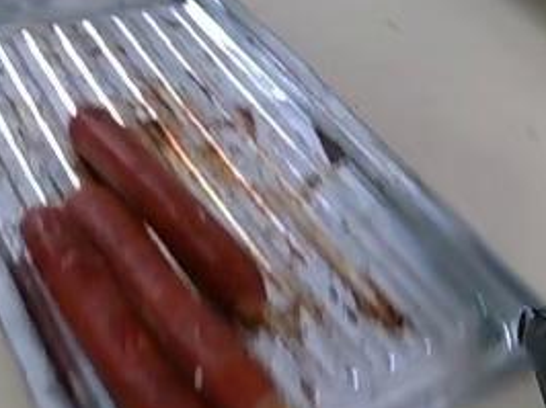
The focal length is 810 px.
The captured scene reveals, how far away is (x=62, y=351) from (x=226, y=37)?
17.1 cm

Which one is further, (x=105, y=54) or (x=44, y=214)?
(x=105, y=54)

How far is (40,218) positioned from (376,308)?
10.2cm

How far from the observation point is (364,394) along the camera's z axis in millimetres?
215

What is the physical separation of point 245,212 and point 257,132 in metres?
0.041

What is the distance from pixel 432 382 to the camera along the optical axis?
219 millimetres

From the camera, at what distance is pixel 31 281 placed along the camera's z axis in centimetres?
22.3

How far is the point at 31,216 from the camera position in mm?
231

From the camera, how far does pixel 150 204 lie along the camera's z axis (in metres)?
0.240

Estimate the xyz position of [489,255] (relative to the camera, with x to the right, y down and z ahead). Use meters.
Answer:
(0.067, 0.016, 0.257)

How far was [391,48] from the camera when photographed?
0.347 m

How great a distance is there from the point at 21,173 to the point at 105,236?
5.5 centimetres

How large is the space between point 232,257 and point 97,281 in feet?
0.129

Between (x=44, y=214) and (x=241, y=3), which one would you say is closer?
(x=44, y=214)

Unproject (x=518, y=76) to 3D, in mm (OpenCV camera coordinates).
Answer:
(99, -51, 341)

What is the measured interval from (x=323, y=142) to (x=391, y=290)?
0.070 meters

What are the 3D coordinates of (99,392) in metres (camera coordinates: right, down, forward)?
(-0.044, 0.048, 0.200)

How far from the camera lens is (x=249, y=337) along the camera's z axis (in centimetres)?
22.6

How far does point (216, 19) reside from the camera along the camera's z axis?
347 mm

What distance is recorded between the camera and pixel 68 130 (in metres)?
0.272
